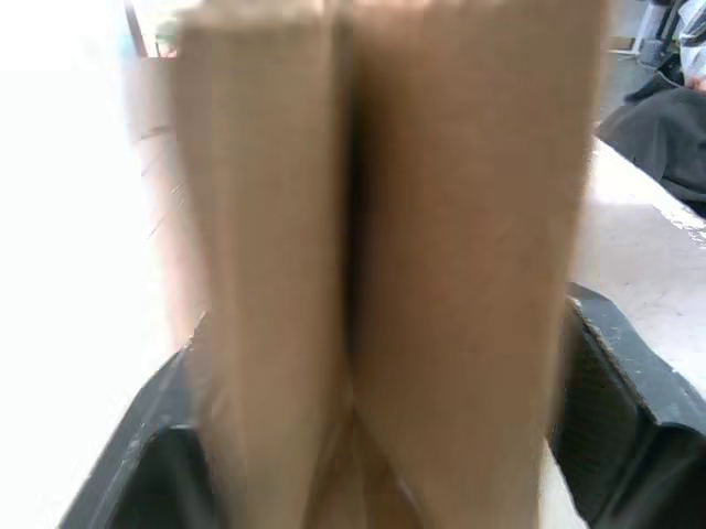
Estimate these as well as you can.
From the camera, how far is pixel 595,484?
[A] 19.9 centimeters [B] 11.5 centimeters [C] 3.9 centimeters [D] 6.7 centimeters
[D] 6.7 centimeters
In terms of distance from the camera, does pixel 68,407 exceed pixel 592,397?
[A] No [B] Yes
[B] Yes
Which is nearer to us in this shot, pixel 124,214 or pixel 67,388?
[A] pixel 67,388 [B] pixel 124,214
[A] pixel 67,388
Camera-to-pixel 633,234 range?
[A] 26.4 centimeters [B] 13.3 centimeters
[A] 26.4 centimeters
